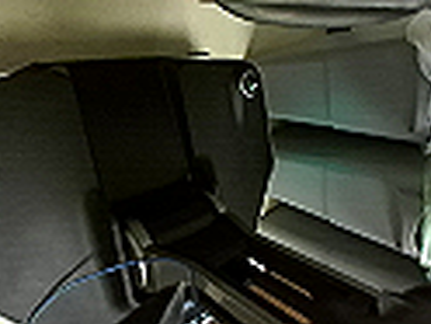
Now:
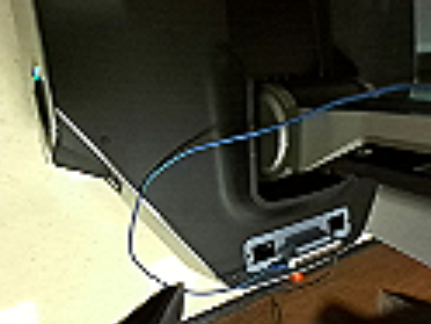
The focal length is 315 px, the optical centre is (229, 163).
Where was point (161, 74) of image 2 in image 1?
[35, 226]
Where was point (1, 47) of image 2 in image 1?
out of view
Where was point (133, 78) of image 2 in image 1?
[9, 235]
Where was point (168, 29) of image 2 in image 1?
[38, 188]
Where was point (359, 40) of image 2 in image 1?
[219, 146]
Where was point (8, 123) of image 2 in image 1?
out of view
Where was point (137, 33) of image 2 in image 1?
[8, 198]
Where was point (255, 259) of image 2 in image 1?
out of view
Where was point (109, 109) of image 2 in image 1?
out of view
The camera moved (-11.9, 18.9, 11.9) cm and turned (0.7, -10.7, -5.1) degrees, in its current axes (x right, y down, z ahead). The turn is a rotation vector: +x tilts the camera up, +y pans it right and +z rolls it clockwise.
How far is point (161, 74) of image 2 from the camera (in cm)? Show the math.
Match in image 1: (35, 226)
Lens distortion: small
With the camera's turn undone = (35, 226) rotated by (-0.7, 10.7, 5.1) degrees = (104, 211)
Parallax in y = 211 − 74 = 137 px
Pixels from centre = 211 − 163 = 48 px
Depth = (focal length × move down − pixels from centre × move ahead) / parallax = (315 × 18.9 − 48 × 11.9) / 137 = (5953.5 − 571.2) / 137 = 5382.3 / 137 = 39.3 cm
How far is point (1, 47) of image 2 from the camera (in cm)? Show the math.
Match in image 1: out of view, so can't triangulate
Depth by eye ≈ 55.7 cm
